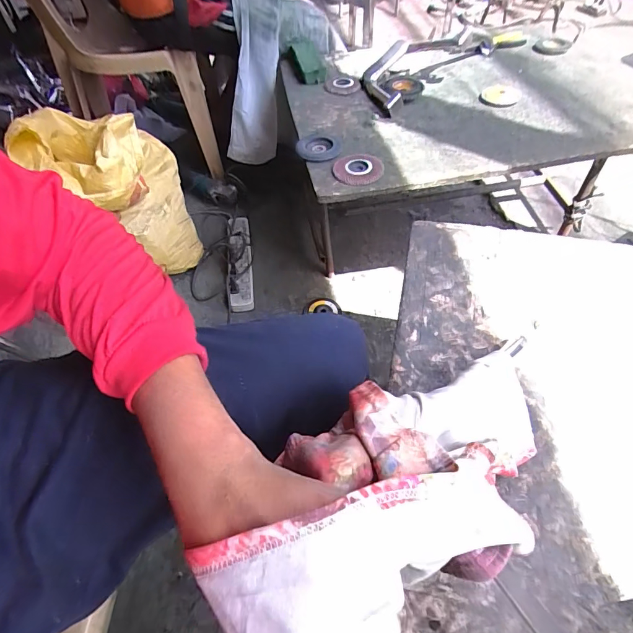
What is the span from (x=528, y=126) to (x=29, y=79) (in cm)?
176.5

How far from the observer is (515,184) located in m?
1.22

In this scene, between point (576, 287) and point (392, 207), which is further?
point (392, 207)

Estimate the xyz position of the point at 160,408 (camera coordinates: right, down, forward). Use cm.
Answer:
(-9.6, 5.7, 25.1)

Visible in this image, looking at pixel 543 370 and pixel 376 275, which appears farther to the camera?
pixel 376 275

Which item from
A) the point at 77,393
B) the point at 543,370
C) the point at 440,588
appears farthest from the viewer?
the point at 543,370

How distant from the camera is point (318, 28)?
1.12 meters

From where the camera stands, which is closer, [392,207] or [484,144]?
[484,144]

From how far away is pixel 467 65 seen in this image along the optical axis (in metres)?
1.04

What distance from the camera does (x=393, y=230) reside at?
4.070ft

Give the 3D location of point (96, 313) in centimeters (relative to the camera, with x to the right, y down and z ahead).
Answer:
(-15.2, -0.2, 28.1)

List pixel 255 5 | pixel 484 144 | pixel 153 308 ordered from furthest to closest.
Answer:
pixel 255 5, pixel 484 144, pixel 153 308

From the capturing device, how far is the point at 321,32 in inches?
43.31

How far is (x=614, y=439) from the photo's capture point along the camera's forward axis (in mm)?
458

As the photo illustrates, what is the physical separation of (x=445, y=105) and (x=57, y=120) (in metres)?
0.95

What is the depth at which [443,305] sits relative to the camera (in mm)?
555

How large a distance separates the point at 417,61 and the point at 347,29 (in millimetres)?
1649

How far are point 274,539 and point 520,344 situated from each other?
0.40 metres

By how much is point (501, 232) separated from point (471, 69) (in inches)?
25.15

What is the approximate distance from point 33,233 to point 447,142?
0.76 meters

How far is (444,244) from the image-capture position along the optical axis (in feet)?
2.04

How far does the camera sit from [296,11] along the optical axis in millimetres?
1101

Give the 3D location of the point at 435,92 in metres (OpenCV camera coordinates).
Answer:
(0.281, -0.528, 0.964)
